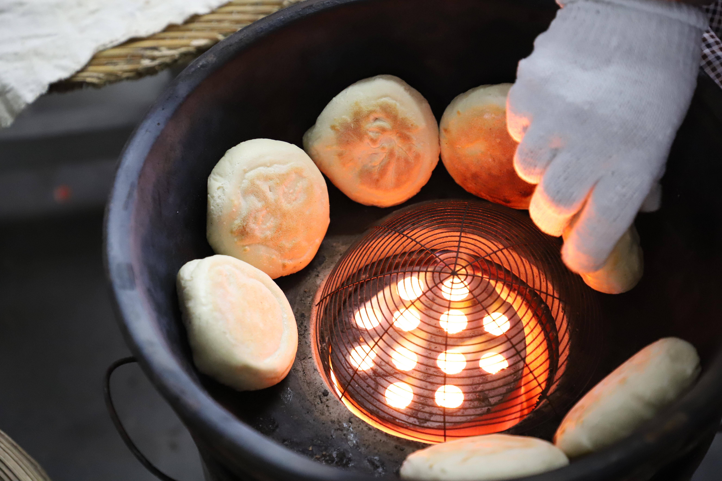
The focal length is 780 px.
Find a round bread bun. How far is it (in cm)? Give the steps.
Location: (629, 396)
Edges: (559, 448), (694, 347)
Apparent size = sqrt((694 - 559)**2 + (448 - 347)**2) = 169 px
Actual size ~ 9.6 cm
Depth = focal length * actual size / apparent size = 780 * 9.6 / 169 = 44.3 cm
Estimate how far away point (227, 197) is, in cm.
55.1
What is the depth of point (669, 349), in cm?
46.4
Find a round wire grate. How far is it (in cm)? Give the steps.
Location: (452, 321)
Edges: (315, 339), (593, 304)
Apparent size = sqrt((593 - 315)**2 + (339 - 304)**2) = 280 px
Actual size ~ 20.8 cm
Depth = focal length * actual size / apparent size = 780 * 20.8 / 280 = 57.9 cm
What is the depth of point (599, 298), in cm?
57.8
